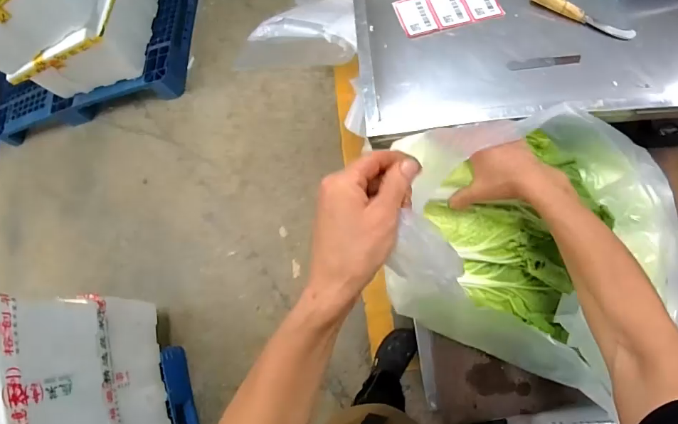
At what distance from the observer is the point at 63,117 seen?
164.9 centimetres

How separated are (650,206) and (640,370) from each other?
267 mm

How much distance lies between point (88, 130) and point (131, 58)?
1.337 feet

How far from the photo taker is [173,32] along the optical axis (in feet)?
4.971

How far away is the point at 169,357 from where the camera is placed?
1.328 meters

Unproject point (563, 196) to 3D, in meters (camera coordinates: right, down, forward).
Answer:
(0.218, -0.016, 0.388)

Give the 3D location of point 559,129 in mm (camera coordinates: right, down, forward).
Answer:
(274, -106, 495)

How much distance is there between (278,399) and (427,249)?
6.70 inches

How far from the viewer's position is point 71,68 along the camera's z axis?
1453mm

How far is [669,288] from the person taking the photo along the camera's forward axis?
0.449 m

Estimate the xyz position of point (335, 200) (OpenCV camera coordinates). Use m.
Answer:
(-0.003, -0.008, 0.314)

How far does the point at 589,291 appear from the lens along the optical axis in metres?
0.341

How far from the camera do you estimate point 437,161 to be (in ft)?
1.453

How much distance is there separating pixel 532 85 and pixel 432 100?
0.472 ft

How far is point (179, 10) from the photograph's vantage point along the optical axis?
155.0 cm

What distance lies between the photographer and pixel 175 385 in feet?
4.332

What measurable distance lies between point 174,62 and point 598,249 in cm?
159.0
